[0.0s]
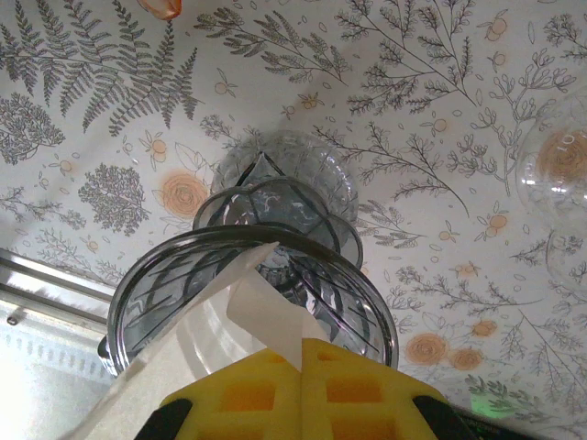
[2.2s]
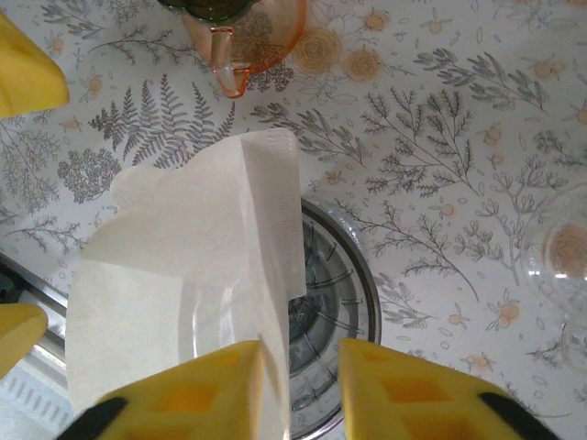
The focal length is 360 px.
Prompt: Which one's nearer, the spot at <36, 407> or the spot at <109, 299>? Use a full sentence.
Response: Comparing the spot at <36, 407> and the spot at <109, 299>, the smaller distance from the camera belongs to the spot at <109, 299>.

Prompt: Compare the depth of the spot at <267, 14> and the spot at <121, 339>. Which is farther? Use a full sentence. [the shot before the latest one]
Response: As for the spot at <267, 14> and the spot at <121, 339>, the farther away is the spot at <267, 14>.

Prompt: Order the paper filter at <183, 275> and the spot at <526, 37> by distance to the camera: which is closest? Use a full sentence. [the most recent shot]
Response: Of the paper filter at <183, 275> and the spot at <526, 37>, the one in front from the camera's view is the paper filter at <183, 275>.

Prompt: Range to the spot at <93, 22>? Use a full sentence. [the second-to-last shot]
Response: In camera coordinates, the spot at <93, 22> has a depth of 24.4 cm.

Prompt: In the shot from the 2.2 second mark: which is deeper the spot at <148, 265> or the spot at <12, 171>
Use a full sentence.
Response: Comparing the spot at <148, 265> with the spot at <12, 171>, the object at greater depth is the spot at <12, 171>.

